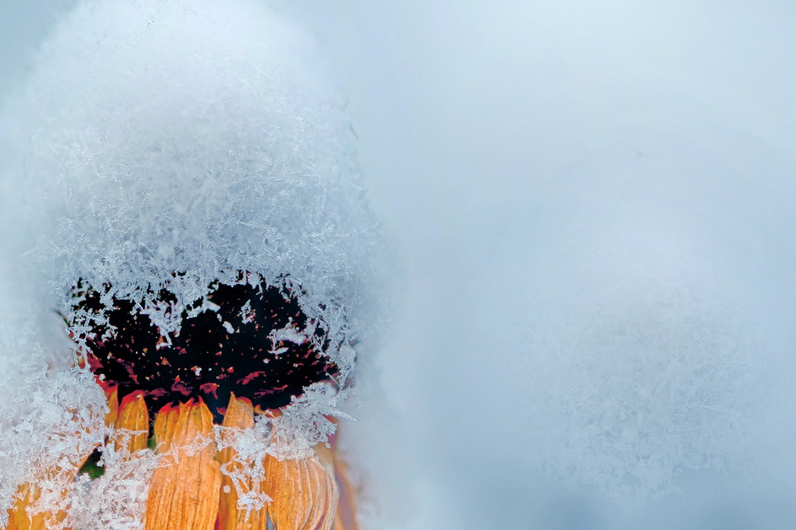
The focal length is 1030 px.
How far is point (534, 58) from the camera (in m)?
0.08
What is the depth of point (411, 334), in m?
0.08
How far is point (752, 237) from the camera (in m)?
0.08
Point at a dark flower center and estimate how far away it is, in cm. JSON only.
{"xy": [203, 345], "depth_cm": 7.1}
